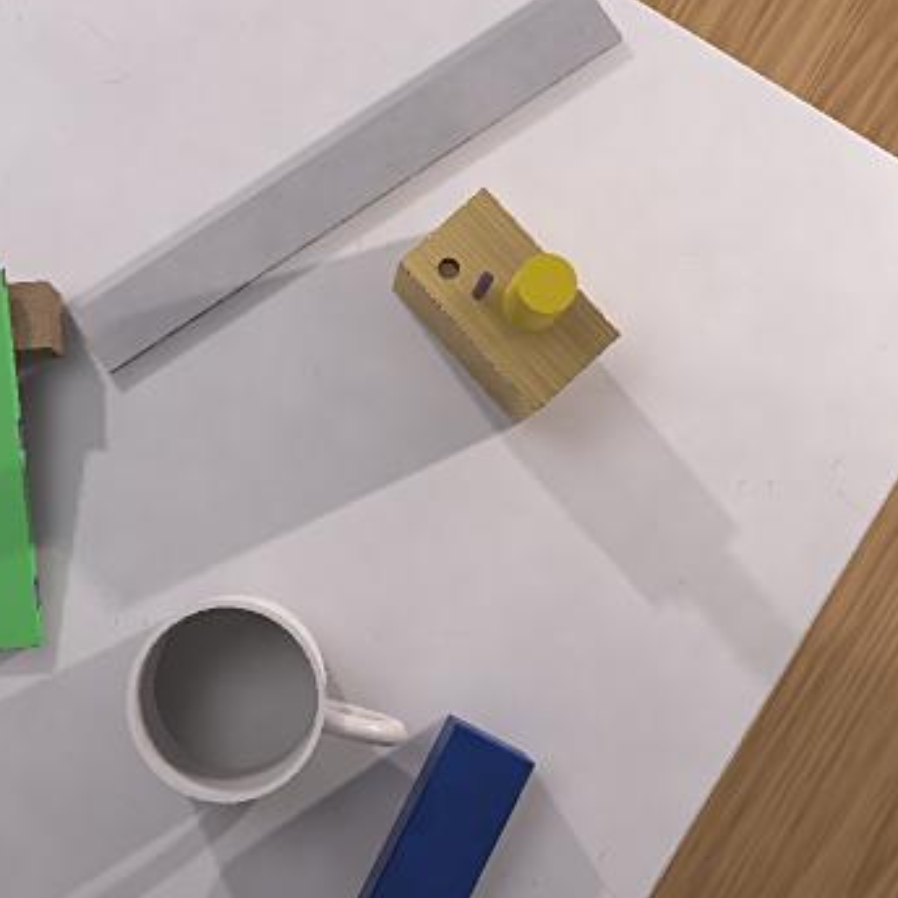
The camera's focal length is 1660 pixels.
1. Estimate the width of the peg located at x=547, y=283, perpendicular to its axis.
24mm.
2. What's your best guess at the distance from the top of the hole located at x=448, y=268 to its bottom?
13mm.
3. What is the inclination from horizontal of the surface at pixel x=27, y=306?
0°.
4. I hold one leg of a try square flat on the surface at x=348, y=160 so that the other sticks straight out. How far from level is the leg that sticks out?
90°.
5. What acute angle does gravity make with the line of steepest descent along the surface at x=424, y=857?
90°.
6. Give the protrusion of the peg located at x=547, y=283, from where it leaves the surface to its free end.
54mm.
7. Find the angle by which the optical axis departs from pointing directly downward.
6°.
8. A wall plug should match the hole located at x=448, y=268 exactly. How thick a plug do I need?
10mm.
